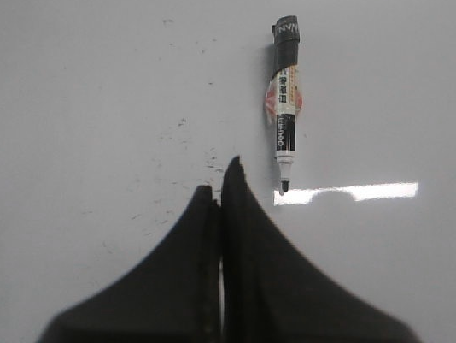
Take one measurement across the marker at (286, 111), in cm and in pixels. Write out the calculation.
Physical span ≈ 13.6 cm
Opposite edges: (286, 17), (286, 192)
Apparent span = 192 − 17 = 175 px
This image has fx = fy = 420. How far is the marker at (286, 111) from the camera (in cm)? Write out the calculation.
Distance from the camera = focal length × physical span / apparent span = 420 × 13.6 / 175 = 32.6 cm
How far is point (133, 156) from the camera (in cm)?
34.1
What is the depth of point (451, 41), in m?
0.350
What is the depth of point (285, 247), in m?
0.086
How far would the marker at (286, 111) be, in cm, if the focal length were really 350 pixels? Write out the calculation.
Distance from the camera = focal length × physical span / apparent span = 350 × 13.6 / 175 = 27.2 cm
